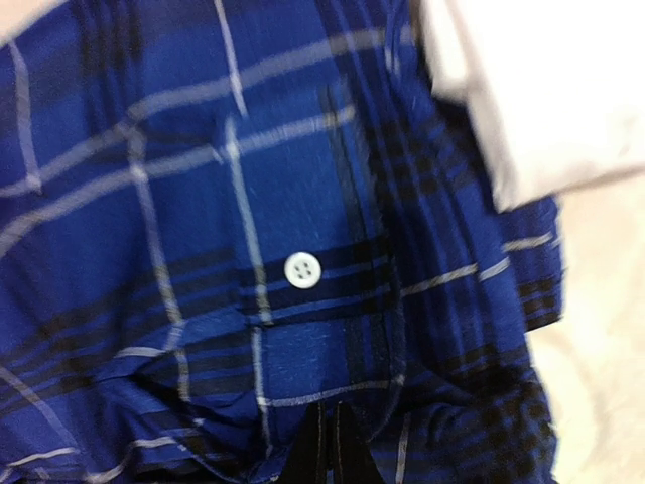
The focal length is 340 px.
the surface at x=366, y=349 distance to camera = 13.1 cm
the surface at x=456, y=243 to the surface at x=422, y=422 straight line = 7.7 cm
the surface at x=422, y=422 distance to camera = 12.4 cm
point-to-point distance the surface at x=475, y=370–the surface at x=390, y=125 = 11.6 cm
depth to the surface at x=465, y=229 = 13.8 cm
estimated depth of the surface at x=475, y=370 = 14.0 cm
straight-line distance the surface at x=465, y=229 to the surface at x=478, y=400 = 7.4 cm
lens-to-surface at x=478, y=400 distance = 12.4 cm
